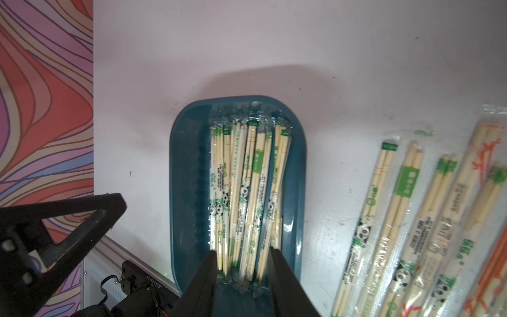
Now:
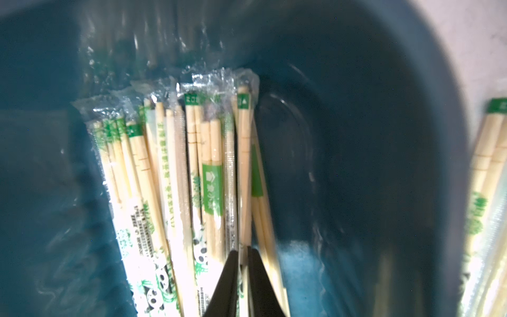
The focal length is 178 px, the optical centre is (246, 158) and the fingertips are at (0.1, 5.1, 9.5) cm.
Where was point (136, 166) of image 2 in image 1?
[224, 146]
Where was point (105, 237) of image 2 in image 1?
[204, 176]
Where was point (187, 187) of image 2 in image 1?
[243, 159]
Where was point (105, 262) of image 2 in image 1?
[201, 188]
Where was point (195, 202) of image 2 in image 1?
[245, 167]
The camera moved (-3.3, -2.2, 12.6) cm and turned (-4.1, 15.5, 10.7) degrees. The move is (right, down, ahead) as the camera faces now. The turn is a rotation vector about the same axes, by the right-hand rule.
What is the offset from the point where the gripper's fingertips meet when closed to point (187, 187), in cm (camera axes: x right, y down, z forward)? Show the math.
In image 1: (243, 159)
Lens distortion: small, but non-square pixels can throw off triangulation
Estimated depth ≈ 9.9 cm
Right of the camera = (x - centre x) * depth / focal length = (187 - 246) * 9.9 / 178 = -3.3 cm
Down from the camera = (y - centre y) * depth / focal length = (187 - 158) * 9.9 / 178 = 1.6 cm
Offset = (right, down, depth) - fingertips = (-3.3, 1.6, 9.9) - (0.1, 5.1, 9.5) = (-3.4, -3.5, 0.4) cm
Between the fingers? no
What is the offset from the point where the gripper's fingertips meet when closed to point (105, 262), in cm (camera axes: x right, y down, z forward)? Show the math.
In image 1: (201, 188)
Lens distortion: small
With the camera's turn undone = (201, 188) rotated by (4.1, -15.5, -10.7) degrees = (152, 191)
Disparity in y = 191 - 262 = -71 px
Pixels from centre = 191 - 158 = 33 px
Depth = (focal length * move down - pixels from centre * move ahead) / disparity = (178 * (-2.2) - 33 * 12.6) / (-71) = (-391.6 - 415.8) / (-71) = -807.4 / (-71) = 11.4 cm
Right of the camera ≈ -9.0 cm
Down from the camera ≈ 6.2 cm
Offset = (right, down, depth) - fingertips = (-9.0, 6.2, 11.4) - (0.1, 5.1, 9.5) = (-9.1, 1.1, 1.9) cm
Between the fingers? no
